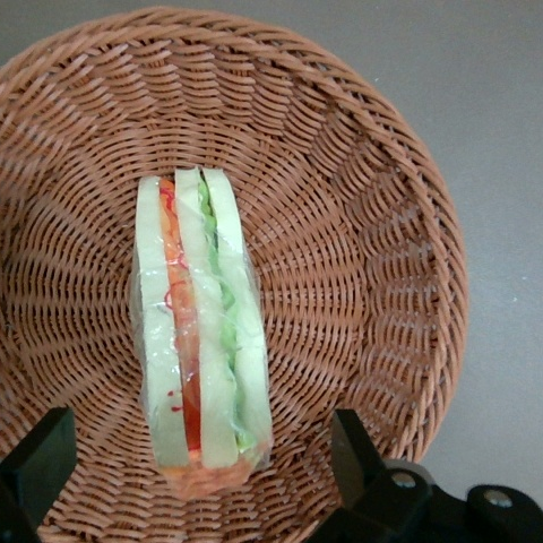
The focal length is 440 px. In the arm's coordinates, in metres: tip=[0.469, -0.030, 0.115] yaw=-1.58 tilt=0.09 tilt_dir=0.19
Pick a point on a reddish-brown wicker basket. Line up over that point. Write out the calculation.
Reddish-brown wicker basket: pixel (372, 226)
Spot straight below the gripper: (207, 417)
Offset right in the picture ~ 0.086 m
Offset up in the picture ~ 0.074 m
Picture right, in the arm's axes = (cos(yaw), sin(yaw)) = (cos(-1.58), sin(-1.58)) = (-0.009, -1.000)
Picture up, in the arm's axes = (-sin(yaw), cos(yaw)) = (1.000, -0.009)
Move = offset right * picture right + offset up * picture up = 0.086 * (-0.009, -1.000) + 0.074 * (1.000, -0.009) = (0.073, -0.087) m
New position = tip + move = (0.469, -0.030) + (0.073, -0.087) = (0.542, -0.117) m
Length of the move = sqrt(0.073**2 + (-0.087)**2) = 0.114 m
Lined up before the move (within 0.02 m)? 0.114 >= 0.02, so no
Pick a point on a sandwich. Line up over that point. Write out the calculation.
Sandwich: pixel (200, 339)
Spot straight below the gripper: (207, 417)
Offset right in the picture ~ -0.002 m
Offset up in the picture ~ 0.028 m
Picture right, in the arm's axes = (cos(yaw), sin(yaw)) = (cos(-1.58), sin(-1.58)) = (-0.009, -1.000)
Picture up, in the arm's axes = (-sin(yaw), cos(yaw)) = (1.000, -0.009)
Move = offset right * picture right + offset up * picture up = -0.002 * (-0.009, -1.000) + 0.028 * (1.000, -0.009) = (0.028, 0.002) m
New position = tip + move = (0.469, -0.030) + (0.028, 0.002) = (0.497, -0.028) m
Length of the move = sqrt(0.028**2 + 0.002**2) = 0.028 m
Lined up before the move (within 0.02 m)? 0.028 >= 0.02, so no
